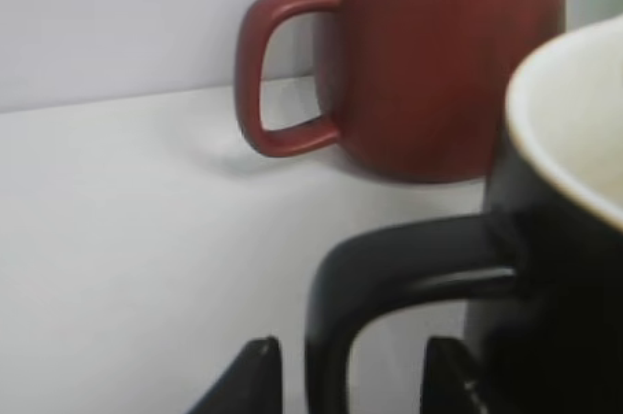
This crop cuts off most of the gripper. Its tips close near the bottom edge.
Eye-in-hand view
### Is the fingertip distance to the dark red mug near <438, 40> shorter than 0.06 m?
no

